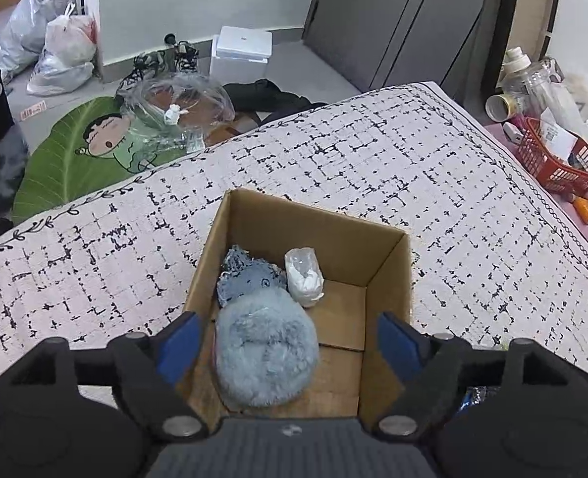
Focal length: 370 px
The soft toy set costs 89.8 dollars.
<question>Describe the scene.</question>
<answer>An open cardboard box holding a fluffy grey-blue item, a crumpled grey-blue item and a small white one sits on a white surface with dark speckles. A black gripper with blue pads reaches in from the bottom of the view. Around the edges are a red basket of items, a green cartoon mat, plastic bags and a white container.</answer>
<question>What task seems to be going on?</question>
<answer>Packing or unpacking a cardboard box</answer>
<question>If you measured from the camera, how much farther would point (278, 33) be than the white box at (242, 53)?</question>
<answer>Roughly 0.286m.</answer>
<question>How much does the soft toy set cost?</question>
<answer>89.8 dollars</answer>
<question>Distance from camera to point (88, 243): does it exceed 0.7m?</question>
<answer>no</answer>
<question>I need to know which is nearer the camera, the fluffy pale-blue round plush at (267, 345) or the open cardboard box at (389, 266).</question>
<answer>The fluffy pale-blue round plush, I think.</answer>
<question>Under 0.21m from the camera, the patterned bed cover at (443, 167)?</question>
<answer>no</answer>
